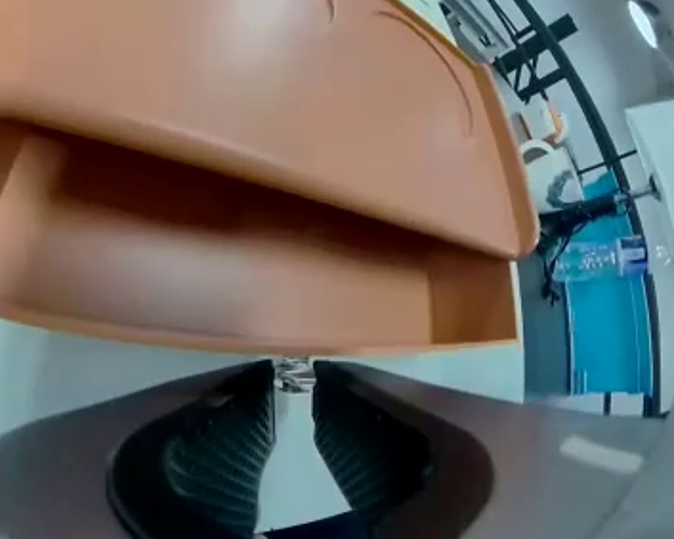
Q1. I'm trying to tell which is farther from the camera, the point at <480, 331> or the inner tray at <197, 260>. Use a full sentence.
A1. Given the point at <480, 331> and the inner tray at <197, 260>, the farther one from the lens is the point at <480, 331>.

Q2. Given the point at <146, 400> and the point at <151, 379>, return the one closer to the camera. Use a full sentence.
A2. In the depth comparison of the point at <146, 400> and the point at <151, 379>, the closer one is the point at <146, 400>.

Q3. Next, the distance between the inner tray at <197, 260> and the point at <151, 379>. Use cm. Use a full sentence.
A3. The estimated distance from the point at <151, 379> to the inner tray at <197, 260> is 5.0 cm.

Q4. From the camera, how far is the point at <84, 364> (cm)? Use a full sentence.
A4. The point at <84, 364> sits 7.9 cm from the camera.

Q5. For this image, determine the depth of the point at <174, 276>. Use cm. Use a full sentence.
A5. From where the picture was taken, the point at <174, 276> is about 9.8 cm away.

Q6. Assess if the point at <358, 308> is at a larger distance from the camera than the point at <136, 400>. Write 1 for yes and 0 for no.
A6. 1

